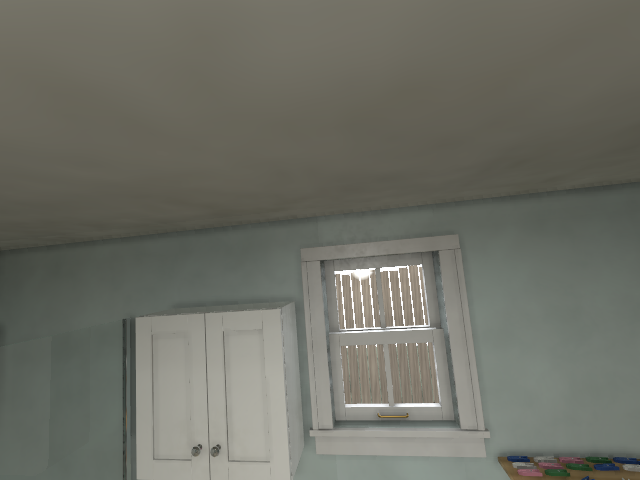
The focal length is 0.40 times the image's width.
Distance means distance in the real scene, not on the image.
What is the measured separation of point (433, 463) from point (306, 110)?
53.04 inches

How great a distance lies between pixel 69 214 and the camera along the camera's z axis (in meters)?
0.887

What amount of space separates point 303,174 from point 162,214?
60.5 cm

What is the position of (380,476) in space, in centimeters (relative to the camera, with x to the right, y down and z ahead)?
(24.3, 95.2, 110.2)

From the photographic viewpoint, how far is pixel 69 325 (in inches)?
54.58

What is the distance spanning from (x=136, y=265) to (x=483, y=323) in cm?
160.2

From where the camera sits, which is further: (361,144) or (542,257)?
(542,257)

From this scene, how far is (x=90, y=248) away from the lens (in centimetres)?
141.0

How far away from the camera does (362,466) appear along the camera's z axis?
111.6cm

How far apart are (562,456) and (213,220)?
161.8cm

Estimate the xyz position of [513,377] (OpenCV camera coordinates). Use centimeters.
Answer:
(75.1, 53.4, 106.4)

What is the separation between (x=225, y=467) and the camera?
0.982 metres

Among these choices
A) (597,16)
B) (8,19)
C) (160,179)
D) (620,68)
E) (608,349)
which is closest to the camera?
(8,19)

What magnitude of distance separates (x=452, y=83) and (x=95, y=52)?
0.427 metres

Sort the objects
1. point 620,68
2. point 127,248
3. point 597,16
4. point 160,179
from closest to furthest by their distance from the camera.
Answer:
1. point 597,16
2. point 620,68
3. point 160,179
4. point 127,248

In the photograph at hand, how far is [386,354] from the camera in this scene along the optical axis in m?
1.189

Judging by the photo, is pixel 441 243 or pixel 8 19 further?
pixel 441 243

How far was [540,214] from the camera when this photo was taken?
3.620 ft

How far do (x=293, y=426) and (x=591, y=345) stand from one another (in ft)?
3.823

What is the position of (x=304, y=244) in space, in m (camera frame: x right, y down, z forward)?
(-0.070, 0.020, 1.240)

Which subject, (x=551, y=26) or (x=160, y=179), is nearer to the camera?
(x=551, y=26)

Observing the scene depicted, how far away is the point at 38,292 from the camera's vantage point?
1433mm

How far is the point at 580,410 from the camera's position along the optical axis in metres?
1.020
